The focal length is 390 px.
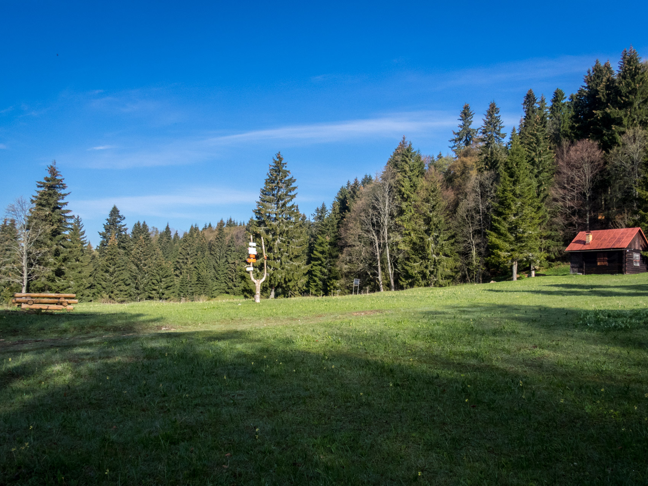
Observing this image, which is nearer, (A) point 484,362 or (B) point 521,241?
(A) point 484,362

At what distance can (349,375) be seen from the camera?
8.07 m

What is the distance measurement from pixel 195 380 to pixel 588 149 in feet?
192

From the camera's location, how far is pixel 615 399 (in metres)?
6.20

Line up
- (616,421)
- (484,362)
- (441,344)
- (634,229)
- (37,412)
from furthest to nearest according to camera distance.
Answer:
(634,229) > (441,344) > (484,362) > (37,412) > (616,421)

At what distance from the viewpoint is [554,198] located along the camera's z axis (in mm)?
53215

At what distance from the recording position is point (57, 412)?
6543 millimetres

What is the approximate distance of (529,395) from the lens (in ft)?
21.7

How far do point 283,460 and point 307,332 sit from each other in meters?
8.53

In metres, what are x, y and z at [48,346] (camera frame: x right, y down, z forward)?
(-8.43, 3.18, 11.99)

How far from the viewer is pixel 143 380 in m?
8.00

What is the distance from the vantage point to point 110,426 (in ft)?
19.4

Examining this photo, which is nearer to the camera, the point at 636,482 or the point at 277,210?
the point at 636,482

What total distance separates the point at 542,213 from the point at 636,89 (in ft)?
69.7

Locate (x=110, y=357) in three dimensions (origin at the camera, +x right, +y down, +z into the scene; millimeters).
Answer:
(-5434, 2939, 9959)

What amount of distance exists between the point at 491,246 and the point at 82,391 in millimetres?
44123

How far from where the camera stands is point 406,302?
2315 cm

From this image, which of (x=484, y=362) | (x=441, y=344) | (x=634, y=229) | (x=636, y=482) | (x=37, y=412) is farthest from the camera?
(x=634, y=229)

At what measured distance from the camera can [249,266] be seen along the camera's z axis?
24.7 m

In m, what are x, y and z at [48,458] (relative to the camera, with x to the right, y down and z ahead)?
(-3.44, 2.70, 4.89)

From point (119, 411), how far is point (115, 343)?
20.5ft

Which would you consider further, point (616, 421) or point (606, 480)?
point (616, 421)

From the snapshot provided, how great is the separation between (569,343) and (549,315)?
569 cm
